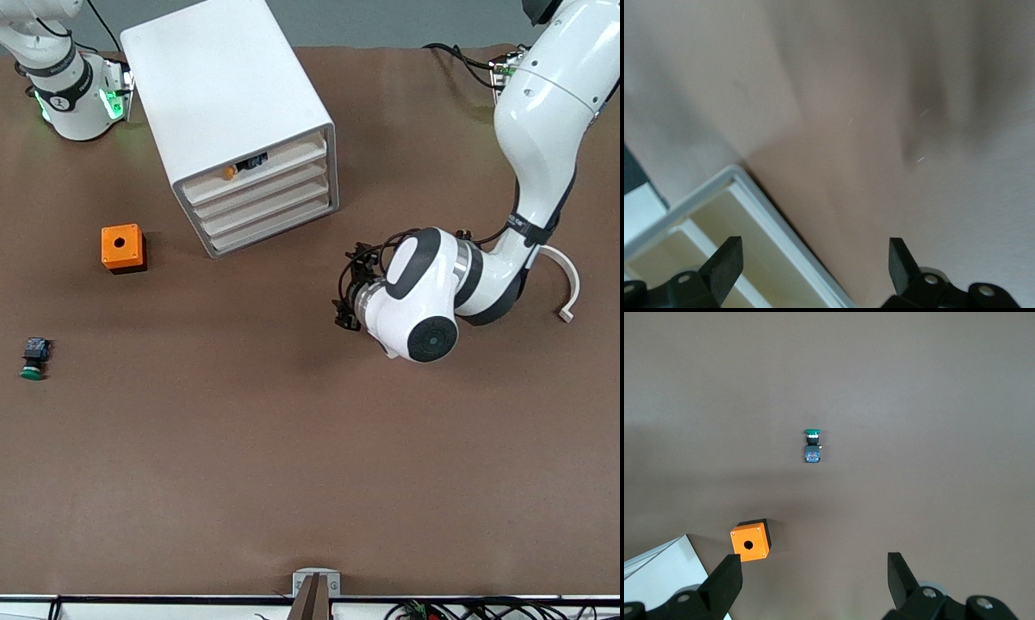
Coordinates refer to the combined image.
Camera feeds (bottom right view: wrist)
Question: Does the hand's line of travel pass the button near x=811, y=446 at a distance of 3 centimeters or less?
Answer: no

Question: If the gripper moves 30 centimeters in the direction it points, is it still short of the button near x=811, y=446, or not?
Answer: yes

